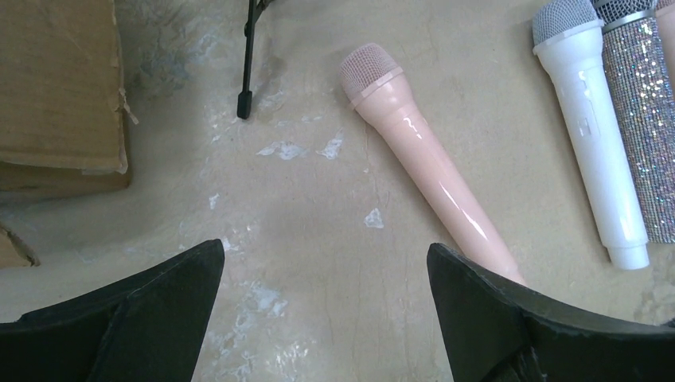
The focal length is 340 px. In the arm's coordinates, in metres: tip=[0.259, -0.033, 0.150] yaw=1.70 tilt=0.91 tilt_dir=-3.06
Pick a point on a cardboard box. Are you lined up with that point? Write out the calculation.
Cardboard box: at (60, 87)
Going straight down, the gripper lands at: (321, 234)
Error right in the picture ≈ -0.134 m
Error up in the picture ≈ 0.078 m
Picture right, in the arm's axes = (cos(yaw), sin(yaw)) = (cos(1.70), sin(1.70)) = (-0.129, 0.992)
Picture up, in the arm's axes = (-sin(yaw), cos(yaw)) = (-0.992, -0.129)
Move = error right × picture right + error up × picture up = -0.134 × (-0.129, 0.992) + 0.078 × (-0.992, -0.129) = (-0.060, -0.143) m
Target = tip + move = (0.259, -0.033) + (-0.060, -0.143) = (0.199, -0.176) m
Length of the move = √((-0.060)² + (-0.143)²) = 0.155 m
Lined up (within 0.02 m)? 0.155 ≥ 0.02, so no
